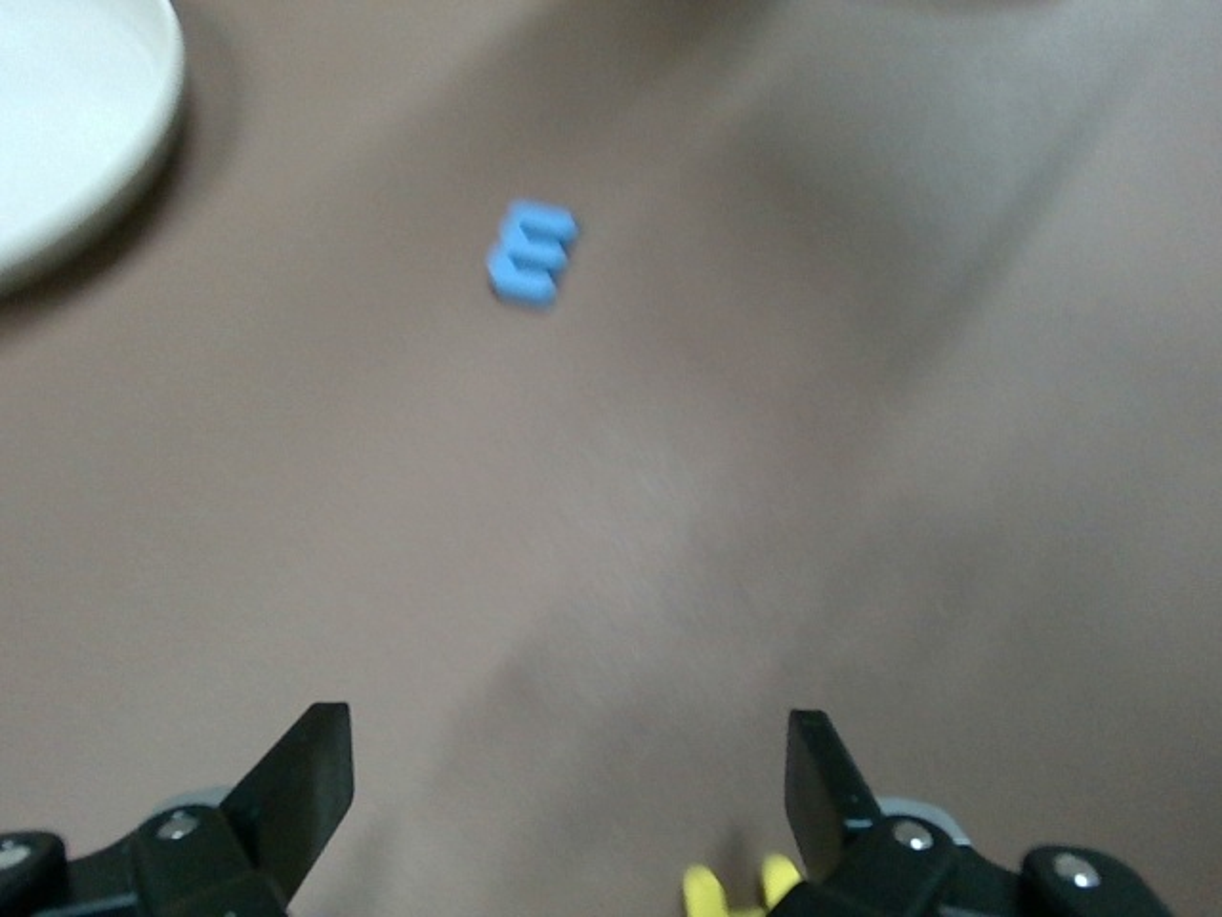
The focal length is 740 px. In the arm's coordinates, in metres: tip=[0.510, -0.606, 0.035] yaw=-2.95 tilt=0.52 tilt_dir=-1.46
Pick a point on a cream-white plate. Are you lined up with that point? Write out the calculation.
Cream-white plate: pixel (90, 67)
Spot straight below the gripper: (573, 758)
Gap right in the picture ~ -0.196 m
Gap up in the picture ~ 0.260 m
Picture right, in the arm's axes = (cos(yaw), sin(yaw)) = (cos(-2.95), sin(-2.95)) = (-0.982, -0.190)
Picture up, in the arm's axes = (-sin(yaw), cos(yaw)) = (0.190, -0.982)
Move = gap right * picture right + gap up * picture up = -0.196 * (-0.982, -0.190) + 0.260 * (0.190, -0.982) = (0.242, -0.218) m
New position = tip + move = (0.510, -0.606) + (0.242, -0.218) = (0.752, -0.824) m
Length of the move = sqrt(0.242**2 + (-0.218)**2) = 0.326 m
Lined up (within 0.02 m)? 0.326 >= 0.02, so no
